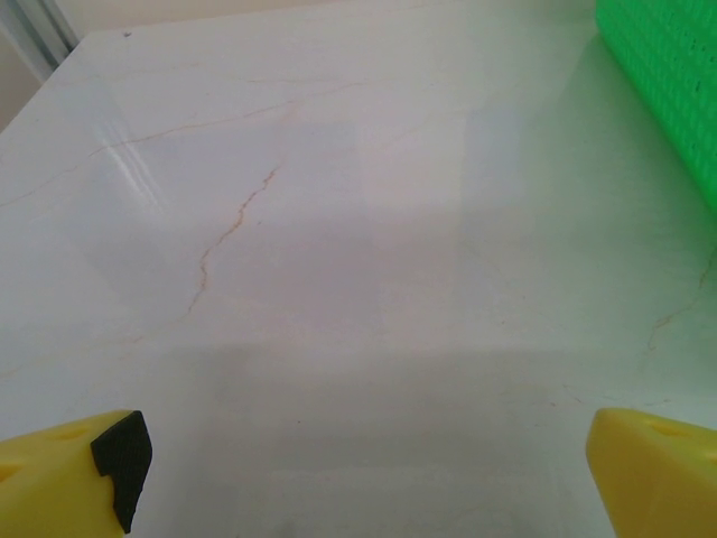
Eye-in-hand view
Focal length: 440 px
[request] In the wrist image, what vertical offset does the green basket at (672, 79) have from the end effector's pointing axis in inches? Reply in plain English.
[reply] Nudge it 2.5in up.
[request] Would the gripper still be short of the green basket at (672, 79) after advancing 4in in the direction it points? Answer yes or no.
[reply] Yes.
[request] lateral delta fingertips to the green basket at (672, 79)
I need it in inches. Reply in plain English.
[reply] Roughly 5.6in to the right.
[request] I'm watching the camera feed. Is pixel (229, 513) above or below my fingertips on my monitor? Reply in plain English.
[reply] Pixel (229, 513) appears below the fingertips in the photo.
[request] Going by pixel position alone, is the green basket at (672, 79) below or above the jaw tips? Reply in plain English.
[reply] The green basket at (672, 79) appears above the jaw tips in the frame.
